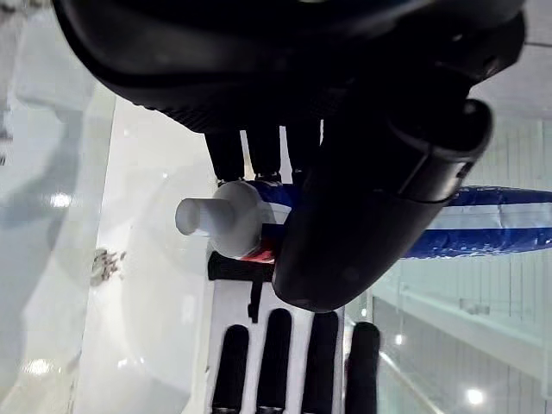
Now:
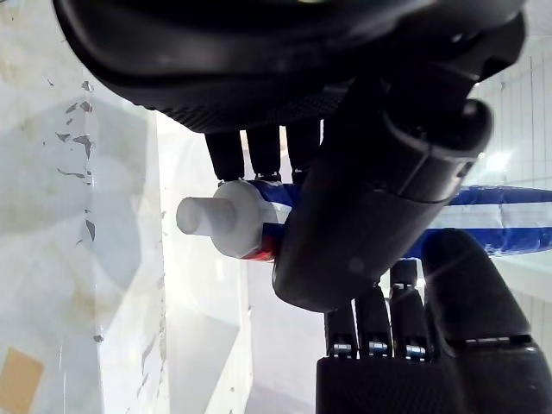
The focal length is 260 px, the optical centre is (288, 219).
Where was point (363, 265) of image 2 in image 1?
on the gripper
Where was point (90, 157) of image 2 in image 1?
out of view
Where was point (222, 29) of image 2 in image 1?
on the gripper
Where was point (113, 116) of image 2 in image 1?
[32, 151]
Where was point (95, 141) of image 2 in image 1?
[0, 178]
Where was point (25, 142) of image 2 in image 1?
out of view
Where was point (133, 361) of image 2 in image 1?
out of view
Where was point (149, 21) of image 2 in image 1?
on the gripper
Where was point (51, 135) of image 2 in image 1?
out of view
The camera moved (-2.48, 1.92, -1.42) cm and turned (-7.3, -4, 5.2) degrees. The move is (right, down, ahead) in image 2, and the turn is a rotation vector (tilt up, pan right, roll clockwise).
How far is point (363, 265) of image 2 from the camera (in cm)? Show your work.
Same point in image 1: it moves with the camera, so can't triangulate
Estimated depth ≈ 6.1 cm
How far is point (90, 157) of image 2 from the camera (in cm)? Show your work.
Same point in image 1: out of view, so can't triangulate
Estimated depth ≈ 14.2 cm
